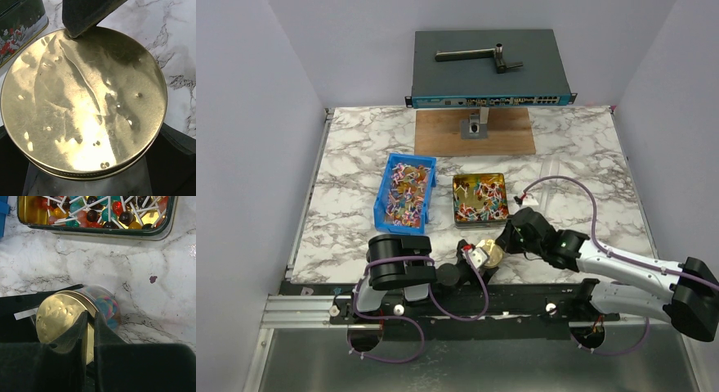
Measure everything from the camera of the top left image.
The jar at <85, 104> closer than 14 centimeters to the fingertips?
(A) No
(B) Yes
(B)
